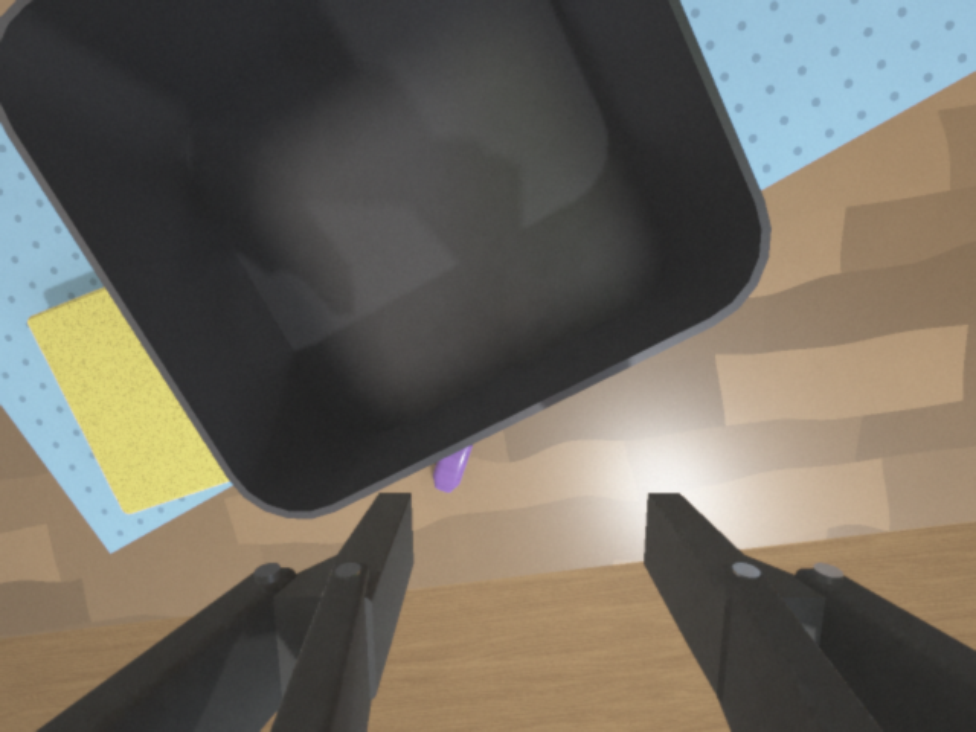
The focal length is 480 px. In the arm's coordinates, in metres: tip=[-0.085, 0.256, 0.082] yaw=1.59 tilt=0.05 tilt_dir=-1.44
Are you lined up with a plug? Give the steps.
Plug: pixel (450, 470)
Spot straight below the gripper: (522, 411)
Gap right in the image: about -0.037 m
Gap up in the image: about -0.029 m
Image right, in the arm's axes = (cos(yaw), sin(yaw)) = (cos(1.59), sin(1.59)) = (-0.019, 1.000)
Image up, in the arm's axes = (-sin(yaw), cos(yaw)) = (-1.000, -0.019)
Move = gap right * image right + gap up * image up = -0.037 * (-0.019, 1.000) + (-0.029) * (-1.000, -0.019) = (0.030, -0.036) m
Goal = tip + move = (-0.085, 0.256) + (0.030, -0.036) = (-0.055, 0.220) m
Distance to move = sqrt(0.030^2 + (-0.036)^2) = 0.047 m
Lined up (within 0.02 m)? 0.047 >= 0.02, so no
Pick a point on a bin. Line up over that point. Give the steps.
Bin: pixel (385, 211)
Spot straight below the gripper: (522, 411)
Gap right in the image: about -0.067 m
Gap up in the image: about 0.099 m
Image right, in the arm's axes = (cos(yaw), sin(yaw)) = (cos(1.59), sin(1.59)) = (-0.019, 1.000)
Image up, in the arm's axes = (-sin(yaw), cos(yaw)) = (-1.000, -0.019)
Move = gap right * image right + gap up * image up = -0.067 * (-0.019, 1.000) + 0.099 * (-1.000, -0.019) = (-0.098, -0.069) m
Goal = tip + move = (-0.085, 0.256) + (-0.098, -0.069) = (-0.183, 0.187) m
Distance to move = sqrt((-0.098)^2 + (-0.069)^2) = 0.120 m
Lined up before the move (within 0.02 m)? 0.120 >= 0.02, so no
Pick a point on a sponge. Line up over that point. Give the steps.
Sponge: pixel (122, 404)
Spot straight below the gripper: (522, 411)
Gap right in the image: about -0.193 m
Gap up in the image: about 0.008 m
Image right, in the arm's axes = (cos(yaw), sin(yaw)) = (cos(1.59), sin(1.59)) = (-0.019, 1.000)
Image up, in the arm's axes = (-sin(yaw), cos(yaw)) = (-1.000, -0.019)
Move = gap right * image right + gap up * image up = -0.193 * (-0.019, 1.000) + 0.008 * (-1.000, -0.019) = (-0.004, -0.193) m
Goal = tip + move = (-0.085, 0.256) + (-0.004, -0.193) = (-0.089, 0.063) m
Distance to move = sqrt((-0.004)^2 + (-0.193)^2) = 0.193 m
Lined up before the move (within 0.02 m)? 0.193 >= 0.02, so no
